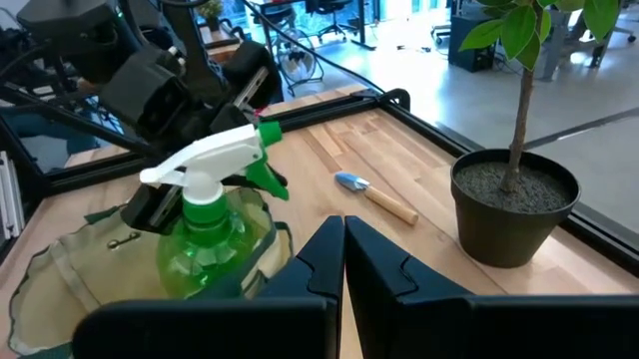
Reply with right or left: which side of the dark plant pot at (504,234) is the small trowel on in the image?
Left.
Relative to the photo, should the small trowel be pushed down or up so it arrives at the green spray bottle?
Down.
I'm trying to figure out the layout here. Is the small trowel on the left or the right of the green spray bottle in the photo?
Right.
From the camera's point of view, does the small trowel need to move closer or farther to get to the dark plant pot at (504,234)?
Closer.
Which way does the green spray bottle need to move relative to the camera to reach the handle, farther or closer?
Farther.
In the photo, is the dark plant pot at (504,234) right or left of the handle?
Right.
